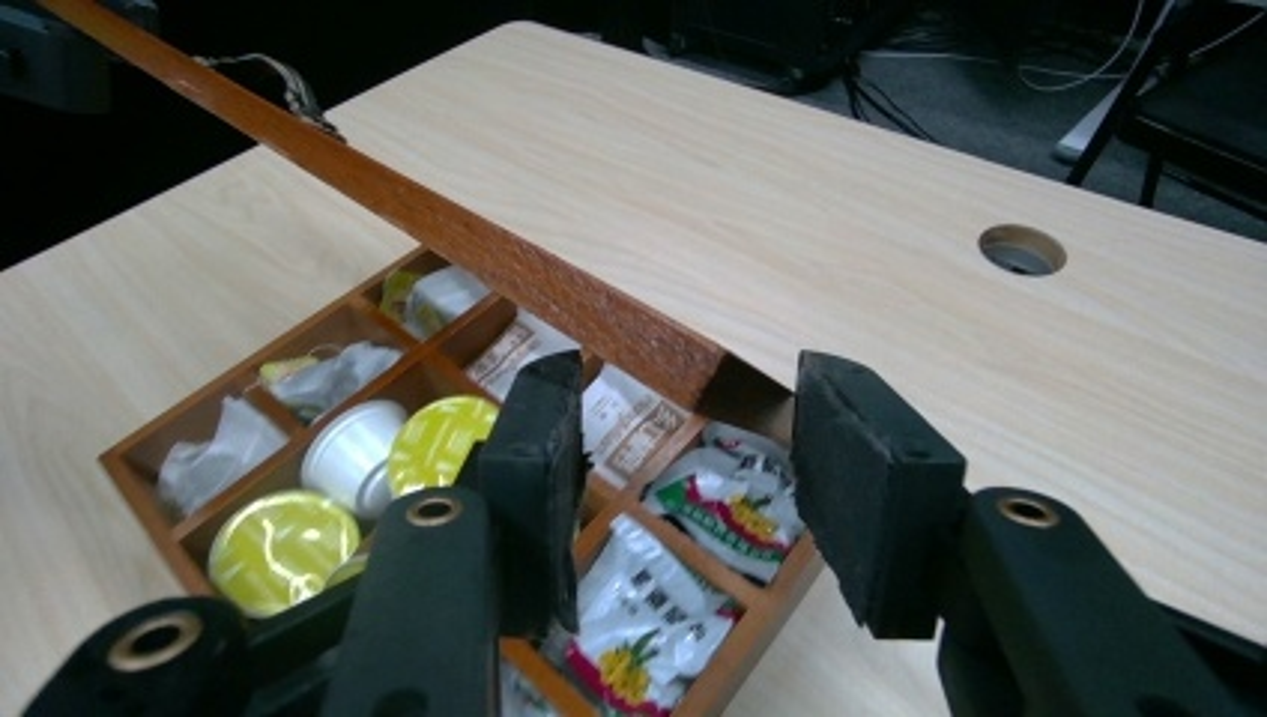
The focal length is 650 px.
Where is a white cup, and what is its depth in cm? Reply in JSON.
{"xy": [345, 458], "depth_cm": 27.2}
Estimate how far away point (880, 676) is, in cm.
24.8
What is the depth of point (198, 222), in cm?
48.1
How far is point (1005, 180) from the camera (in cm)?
44.9
